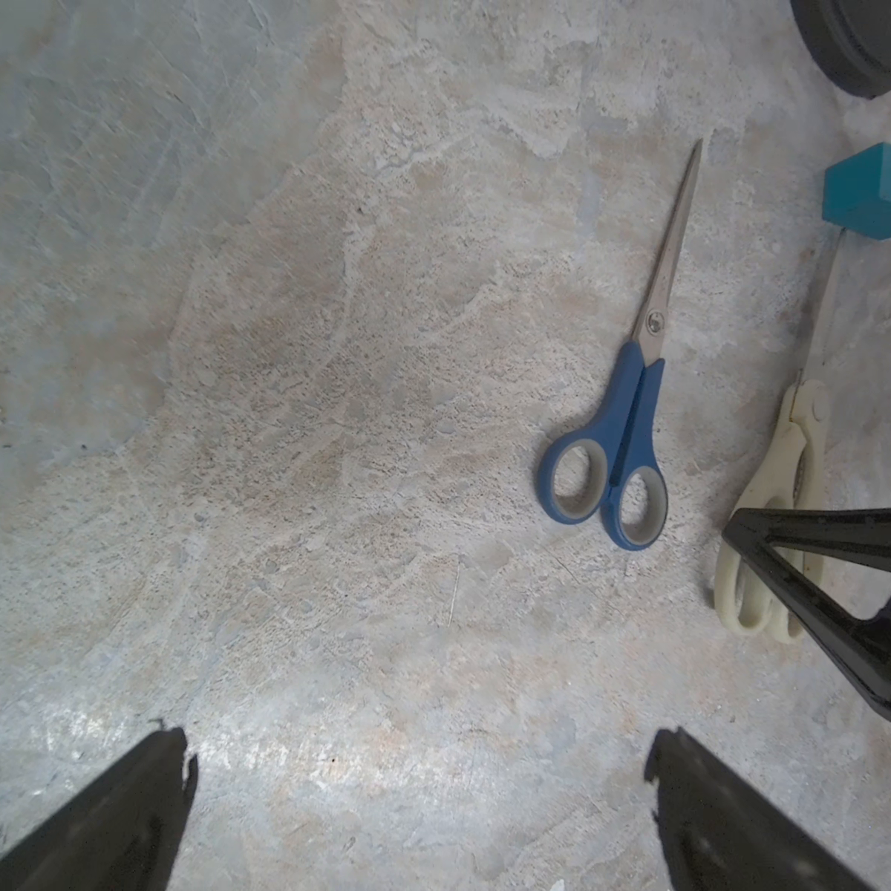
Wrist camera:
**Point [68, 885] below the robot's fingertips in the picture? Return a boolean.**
True.

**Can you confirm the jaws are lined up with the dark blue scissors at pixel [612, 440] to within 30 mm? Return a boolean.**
false

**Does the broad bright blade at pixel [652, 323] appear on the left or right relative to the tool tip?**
That's right.

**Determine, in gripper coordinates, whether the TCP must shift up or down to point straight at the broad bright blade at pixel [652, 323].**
The gripper should go up.

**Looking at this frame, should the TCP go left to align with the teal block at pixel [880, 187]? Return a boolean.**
false

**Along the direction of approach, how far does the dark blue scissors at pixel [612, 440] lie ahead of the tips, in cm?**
That'd be 12.5 cm.

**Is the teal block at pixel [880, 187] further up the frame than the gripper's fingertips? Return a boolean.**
True.

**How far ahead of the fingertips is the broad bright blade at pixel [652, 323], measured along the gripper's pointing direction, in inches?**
6.0 in from the fingertips.

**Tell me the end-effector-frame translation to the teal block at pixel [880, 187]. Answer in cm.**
The gripper should go 21.2 cm right, 9.2 cm up and 19.9 cm forward.

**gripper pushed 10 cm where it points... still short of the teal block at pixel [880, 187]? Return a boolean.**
true

